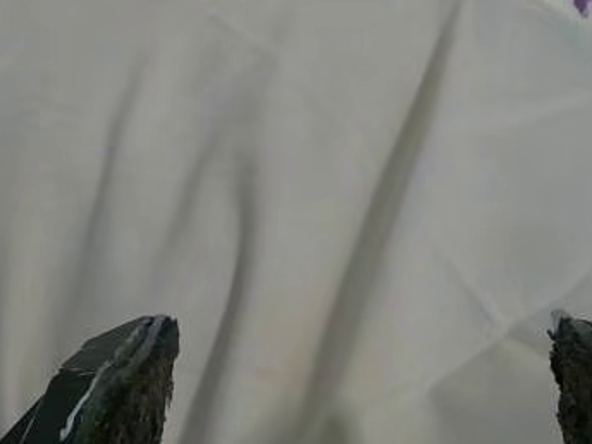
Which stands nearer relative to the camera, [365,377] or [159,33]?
[365,377]

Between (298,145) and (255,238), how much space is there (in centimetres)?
4.0

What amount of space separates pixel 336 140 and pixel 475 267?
6.3cm

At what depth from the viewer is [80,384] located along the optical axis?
8.9cm

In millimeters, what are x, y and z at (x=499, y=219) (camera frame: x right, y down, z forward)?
(58, -1, 201)

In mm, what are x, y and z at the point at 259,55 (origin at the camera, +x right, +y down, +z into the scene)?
(-14, -60, 253)

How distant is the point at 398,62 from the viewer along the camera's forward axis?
25.4 cm

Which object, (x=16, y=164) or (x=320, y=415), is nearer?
(x=320, y=415)

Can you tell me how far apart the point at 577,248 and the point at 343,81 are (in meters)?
0.10

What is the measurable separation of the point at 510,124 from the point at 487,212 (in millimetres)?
42

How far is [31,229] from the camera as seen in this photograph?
227mm

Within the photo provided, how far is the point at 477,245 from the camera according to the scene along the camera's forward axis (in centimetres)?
19.7

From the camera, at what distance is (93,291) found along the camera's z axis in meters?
0.20

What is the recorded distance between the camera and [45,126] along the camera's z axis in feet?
0.81

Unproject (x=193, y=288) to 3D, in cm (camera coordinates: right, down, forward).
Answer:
(-2.9, 1.8, 19.4)

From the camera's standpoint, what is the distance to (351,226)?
0.685 feet

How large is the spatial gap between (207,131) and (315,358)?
0.09 m

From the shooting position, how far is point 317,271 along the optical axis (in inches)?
7.80

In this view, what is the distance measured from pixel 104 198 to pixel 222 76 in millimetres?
63

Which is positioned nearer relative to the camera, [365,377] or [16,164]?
[365,377]

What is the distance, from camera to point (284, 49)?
255mm
